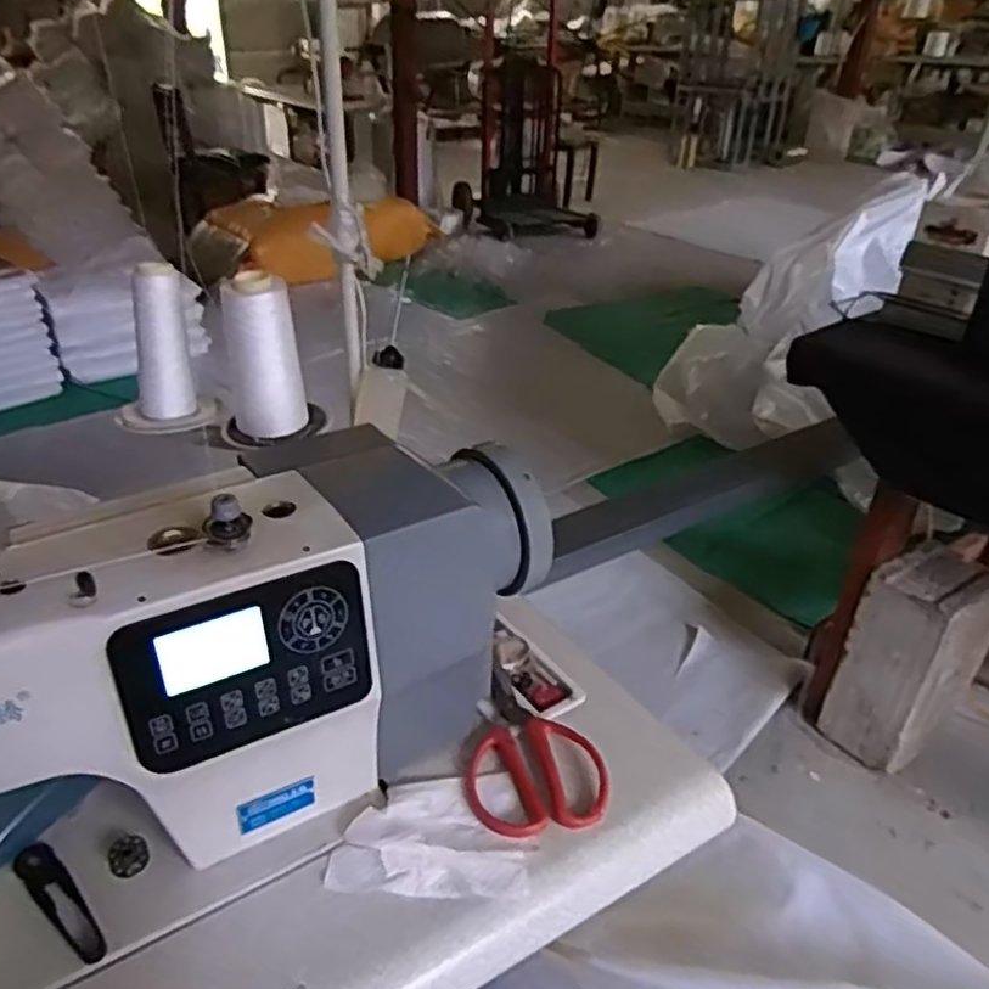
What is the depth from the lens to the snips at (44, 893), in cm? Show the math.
Edge pixels: (25, 848), (101, 961)
Actual size across the line of sight ≈ 9.0 cm
Apparent size = √((101 − 25)² + (961 − 848)²) = 136 px
Focal length ≈ 800 px
Depth = focal length × actual size ÷ apparent size = 800 × 9.0 ÷ 136 = 52.9 cm
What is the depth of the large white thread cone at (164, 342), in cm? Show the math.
Edge pixels: (160, 261), (168, 422)
Actual size across the line of sight ≈ 18.5 cm
Apparent size = √((168 − 160)² + (422 − 261)²) = 161 px
Depth = focal length × actual size ÷ apparent size = 800 × 18.5 ÷ 161 = 91.9 cm
